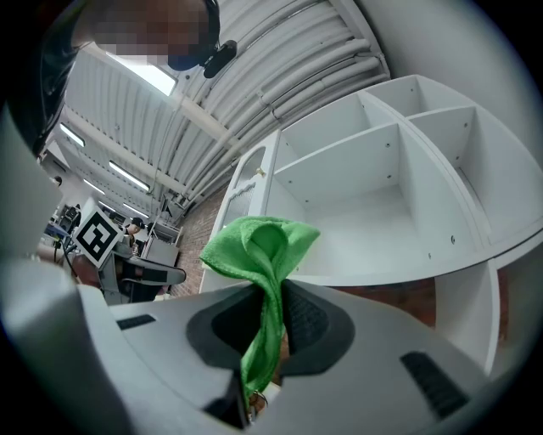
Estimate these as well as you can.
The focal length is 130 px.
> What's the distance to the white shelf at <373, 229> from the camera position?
353 mm
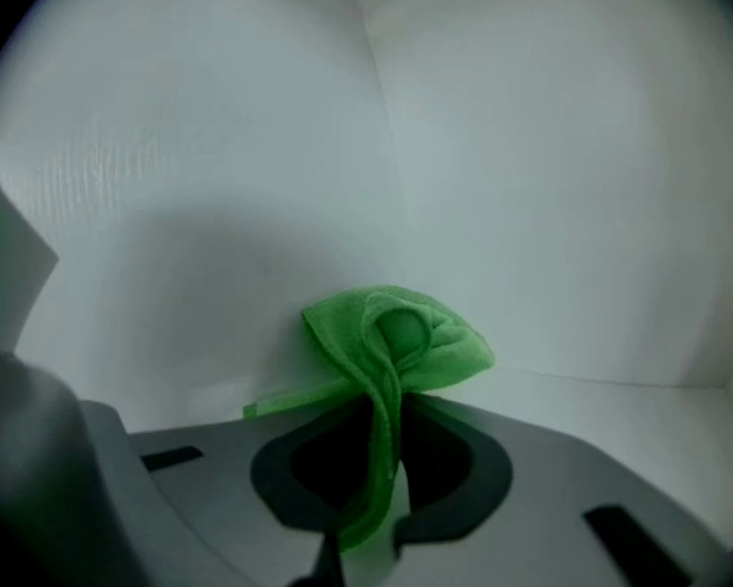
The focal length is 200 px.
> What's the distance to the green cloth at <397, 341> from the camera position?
106 mm
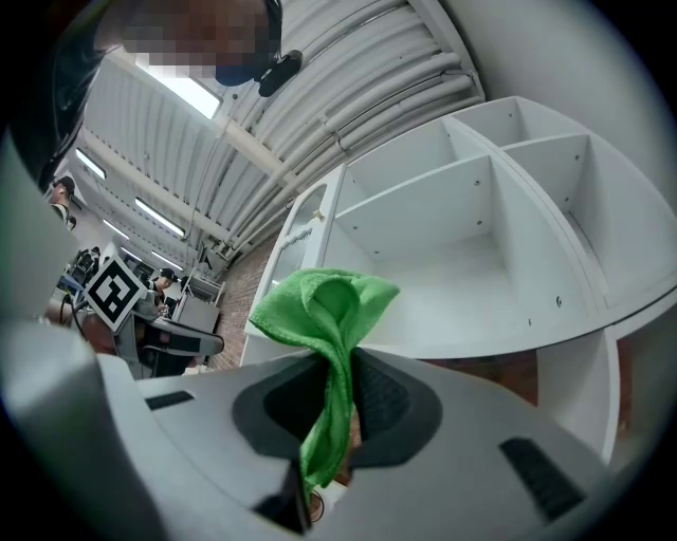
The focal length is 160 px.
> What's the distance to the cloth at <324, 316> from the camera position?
97 mm
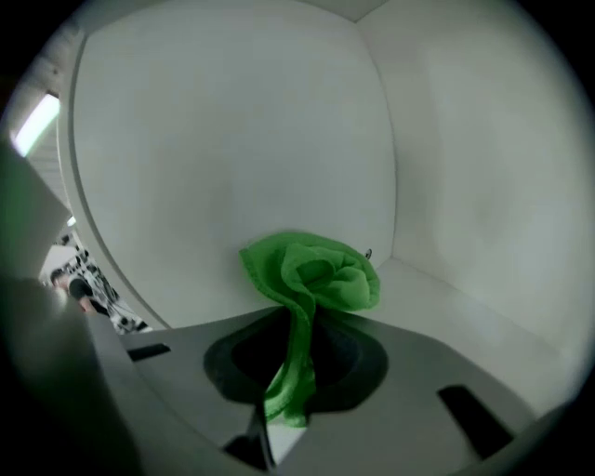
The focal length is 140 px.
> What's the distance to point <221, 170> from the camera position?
64 mm
